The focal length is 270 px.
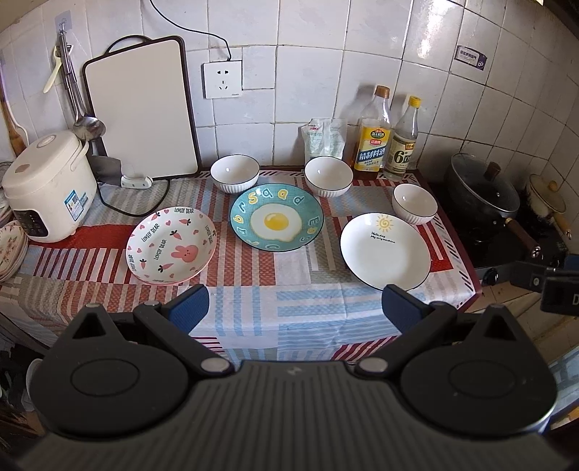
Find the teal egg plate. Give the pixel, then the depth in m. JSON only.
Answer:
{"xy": [277, 222], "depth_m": 0.585}

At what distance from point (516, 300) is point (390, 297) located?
89.1cm

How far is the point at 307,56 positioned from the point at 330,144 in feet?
0.768

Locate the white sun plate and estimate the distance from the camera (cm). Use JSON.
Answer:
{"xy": [385, 250], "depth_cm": 55.1}

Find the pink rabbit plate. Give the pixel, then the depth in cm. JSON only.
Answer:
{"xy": [171, 246], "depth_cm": 52.2}

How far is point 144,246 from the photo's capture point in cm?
51.1

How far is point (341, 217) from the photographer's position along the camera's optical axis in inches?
24.15

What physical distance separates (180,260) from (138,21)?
53.1 centimetres

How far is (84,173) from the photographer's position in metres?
0.527

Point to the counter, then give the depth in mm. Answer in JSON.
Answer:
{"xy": [253, 315], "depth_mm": 446}

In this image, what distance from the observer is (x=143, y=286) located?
0.460 meters

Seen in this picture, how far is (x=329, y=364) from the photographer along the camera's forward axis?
0.202 ft

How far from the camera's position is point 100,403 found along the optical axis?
0.038 metres

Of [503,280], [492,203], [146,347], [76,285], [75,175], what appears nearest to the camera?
[146,347]

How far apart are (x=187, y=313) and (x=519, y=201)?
2.748ft

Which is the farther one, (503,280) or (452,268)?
(503,280)

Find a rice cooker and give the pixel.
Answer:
(49, 185)

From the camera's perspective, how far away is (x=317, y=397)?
0.050 metres

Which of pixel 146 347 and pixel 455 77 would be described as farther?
pixel 455 77

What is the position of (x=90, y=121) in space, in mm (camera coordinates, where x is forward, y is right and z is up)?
(471, -476, 243)

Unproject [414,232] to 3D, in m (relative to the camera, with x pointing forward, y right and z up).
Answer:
(0.559, 0.270, -0.016)

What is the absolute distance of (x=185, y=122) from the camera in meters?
0.568
